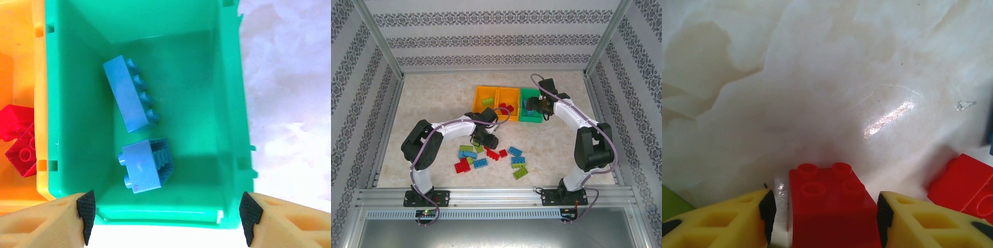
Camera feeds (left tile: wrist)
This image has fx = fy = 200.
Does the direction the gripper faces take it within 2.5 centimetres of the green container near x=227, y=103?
No
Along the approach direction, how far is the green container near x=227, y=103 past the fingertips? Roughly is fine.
4 centimetres
